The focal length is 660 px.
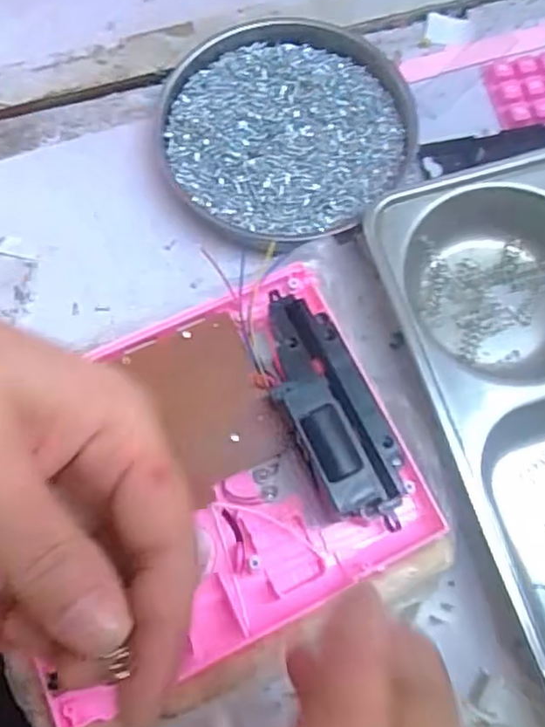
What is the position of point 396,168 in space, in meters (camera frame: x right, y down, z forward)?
(0.067, -0.105, 0.351)

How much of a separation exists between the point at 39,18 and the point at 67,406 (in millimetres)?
316

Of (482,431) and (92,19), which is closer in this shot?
(482,431)

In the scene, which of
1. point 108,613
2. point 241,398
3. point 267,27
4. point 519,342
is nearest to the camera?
point 108,613

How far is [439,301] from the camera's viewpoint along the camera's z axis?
33.7cm

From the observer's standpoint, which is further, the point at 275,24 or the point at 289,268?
the point at 275,24

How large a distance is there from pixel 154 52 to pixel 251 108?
2.76 inches

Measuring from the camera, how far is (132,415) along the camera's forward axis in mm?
184

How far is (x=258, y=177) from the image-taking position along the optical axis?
13.97 inches

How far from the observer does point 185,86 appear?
35.9cm

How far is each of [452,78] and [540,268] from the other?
13.0 cm

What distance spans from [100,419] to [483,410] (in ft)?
0.59

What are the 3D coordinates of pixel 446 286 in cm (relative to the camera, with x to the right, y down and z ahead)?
(9.0, -4.0, 33.8)

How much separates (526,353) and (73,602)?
9.84 inches

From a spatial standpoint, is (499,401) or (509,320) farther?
(509,320)

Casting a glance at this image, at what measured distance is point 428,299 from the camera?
33.7cm

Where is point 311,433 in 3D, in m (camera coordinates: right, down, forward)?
(0.015, 0.027, 0.254)

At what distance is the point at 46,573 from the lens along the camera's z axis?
161 millimetres

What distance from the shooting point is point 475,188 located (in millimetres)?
324

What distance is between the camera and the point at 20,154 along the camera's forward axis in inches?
14.50

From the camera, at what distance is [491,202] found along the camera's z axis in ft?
1.07

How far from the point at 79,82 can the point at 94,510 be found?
0.941 ft

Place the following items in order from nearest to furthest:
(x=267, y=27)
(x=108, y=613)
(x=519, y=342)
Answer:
(x=108, y=613), (x=519, y=342), (x=267, y=27)
